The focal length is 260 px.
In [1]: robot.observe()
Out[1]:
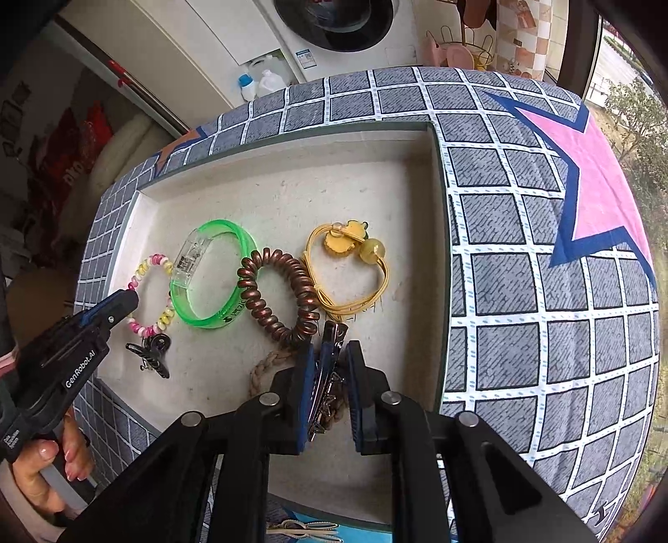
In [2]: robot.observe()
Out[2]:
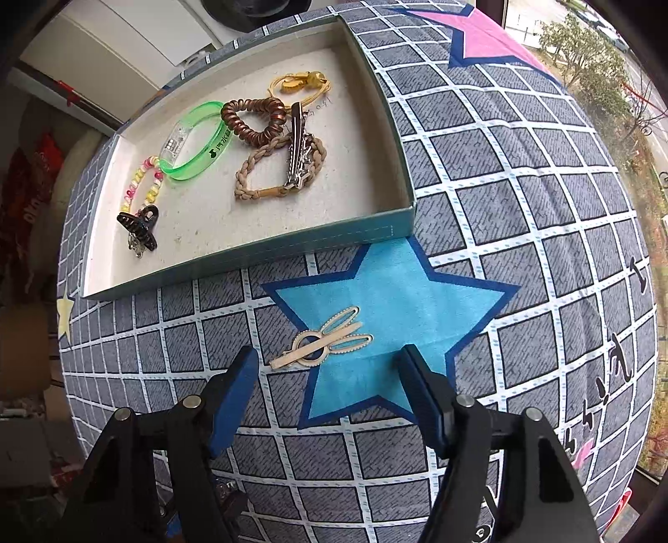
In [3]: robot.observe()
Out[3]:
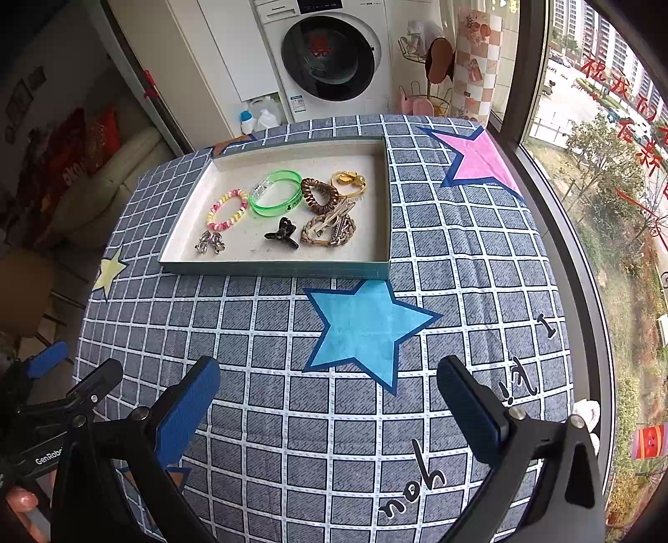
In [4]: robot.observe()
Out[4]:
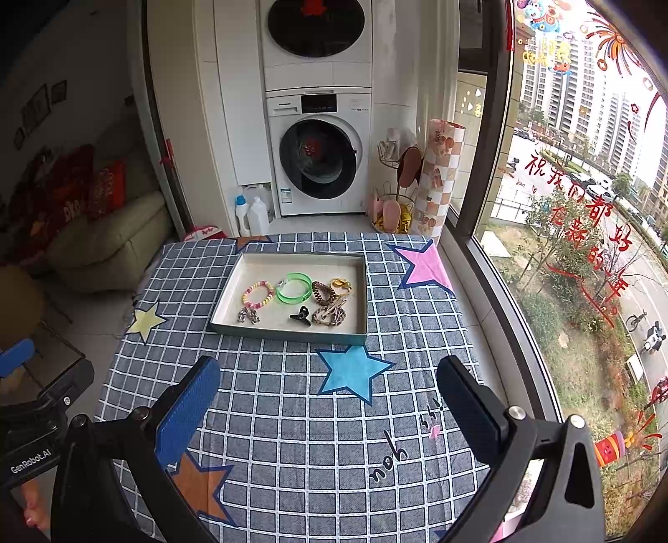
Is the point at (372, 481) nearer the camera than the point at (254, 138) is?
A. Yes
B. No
A
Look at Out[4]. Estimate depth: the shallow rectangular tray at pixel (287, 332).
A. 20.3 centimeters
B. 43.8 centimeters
B
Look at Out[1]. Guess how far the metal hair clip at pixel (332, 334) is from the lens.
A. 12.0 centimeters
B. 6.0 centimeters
A
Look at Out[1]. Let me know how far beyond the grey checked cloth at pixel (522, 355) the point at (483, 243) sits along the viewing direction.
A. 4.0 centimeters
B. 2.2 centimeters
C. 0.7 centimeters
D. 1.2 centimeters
B
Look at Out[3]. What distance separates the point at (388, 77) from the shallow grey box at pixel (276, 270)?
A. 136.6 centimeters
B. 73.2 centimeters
A
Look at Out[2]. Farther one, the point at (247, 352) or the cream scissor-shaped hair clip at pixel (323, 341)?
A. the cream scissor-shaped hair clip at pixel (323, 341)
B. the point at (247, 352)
A
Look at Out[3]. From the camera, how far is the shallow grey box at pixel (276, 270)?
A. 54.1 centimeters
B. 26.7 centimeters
B
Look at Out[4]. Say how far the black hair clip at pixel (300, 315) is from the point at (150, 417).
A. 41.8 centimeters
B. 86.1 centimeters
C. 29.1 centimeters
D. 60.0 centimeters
A
